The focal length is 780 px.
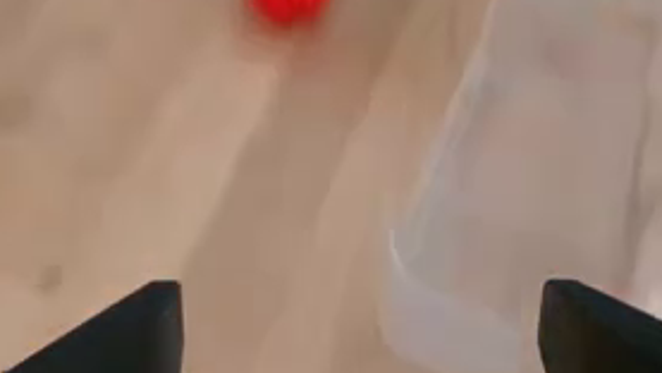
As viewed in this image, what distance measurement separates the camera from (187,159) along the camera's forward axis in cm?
38.0

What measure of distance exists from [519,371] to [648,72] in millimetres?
200

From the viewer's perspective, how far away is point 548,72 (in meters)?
0.43

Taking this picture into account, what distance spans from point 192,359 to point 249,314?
32mm

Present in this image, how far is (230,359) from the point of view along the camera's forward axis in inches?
13.05

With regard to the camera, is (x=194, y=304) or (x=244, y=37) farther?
(x=244, y=37)

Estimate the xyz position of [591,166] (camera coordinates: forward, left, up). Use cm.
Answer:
(40.5, -13.4, 1.0)

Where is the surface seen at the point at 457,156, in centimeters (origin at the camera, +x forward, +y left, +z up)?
(39.9, -6.4, 1.5)

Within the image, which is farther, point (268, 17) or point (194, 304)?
point (268, 17)

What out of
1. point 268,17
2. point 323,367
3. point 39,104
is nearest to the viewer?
point 323,367

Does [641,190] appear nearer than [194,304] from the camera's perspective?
No

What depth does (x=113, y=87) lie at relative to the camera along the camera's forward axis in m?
0.40

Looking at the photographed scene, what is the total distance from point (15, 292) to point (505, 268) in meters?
0.22

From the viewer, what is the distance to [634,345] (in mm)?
85

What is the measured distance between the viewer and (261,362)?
33.3 centimetres

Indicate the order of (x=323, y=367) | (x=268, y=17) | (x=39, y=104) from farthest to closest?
(x=268, y=17) > (x=39, y=104) > (x=323, y=367)

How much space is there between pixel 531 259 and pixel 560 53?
134mm

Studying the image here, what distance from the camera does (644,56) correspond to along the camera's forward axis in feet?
1.47

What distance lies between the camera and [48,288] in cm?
33.8

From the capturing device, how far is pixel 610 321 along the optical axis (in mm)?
92

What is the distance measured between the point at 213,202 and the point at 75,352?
290 millimetres

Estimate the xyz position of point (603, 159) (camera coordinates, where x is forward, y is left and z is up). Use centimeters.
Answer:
(40.8, -14.1, 1.4)

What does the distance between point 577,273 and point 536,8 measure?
0.17 meters
